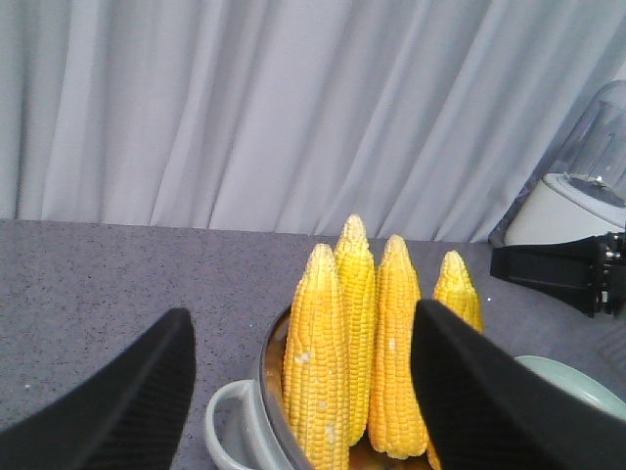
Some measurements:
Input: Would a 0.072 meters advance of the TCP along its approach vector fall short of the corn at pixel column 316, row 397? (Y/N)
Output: Y
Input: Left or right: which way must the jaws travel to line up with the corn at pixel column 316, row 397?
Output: Right.
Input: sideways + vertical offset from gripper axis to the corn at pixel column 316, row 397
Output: 0.012 meters to the right, 0.168 meters down.
